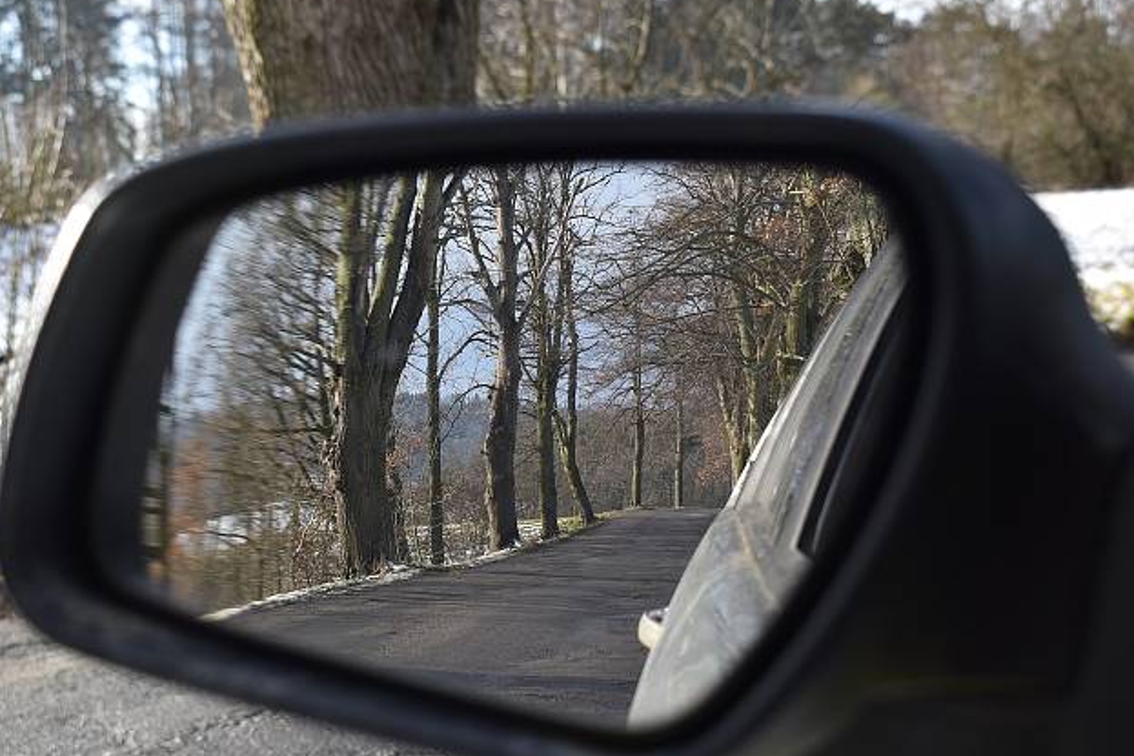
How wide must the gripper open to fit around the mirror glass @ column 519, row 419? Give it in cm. 16.0 centimetres.
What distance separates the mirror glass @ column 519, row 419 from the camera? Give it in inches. 18.3 inches.
